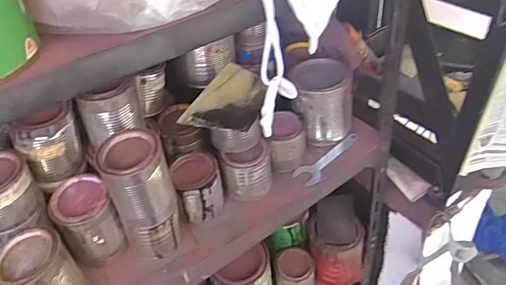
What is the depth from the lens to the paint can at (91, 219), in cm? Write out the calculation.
Edges: (65, 181), (109, 260)
Real size across the view: about 11.5 cm
Apparent size = sqrt((109 - 65)^2 + (260 - 181)^2) = 90 px
Focal length: about 430 px
Depth = focal length * real size / apparent size = 430 * 11.5 / 90 = 54.9 cm
